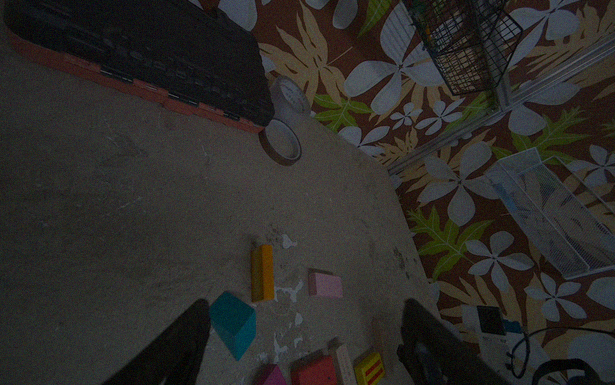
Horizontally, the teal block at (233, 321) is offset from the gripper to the left.
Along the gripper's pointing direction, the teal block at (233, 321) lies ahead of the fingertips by 0.074 m.
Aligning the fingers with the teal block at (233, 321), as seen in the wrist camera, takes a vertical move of 0.114 m down.
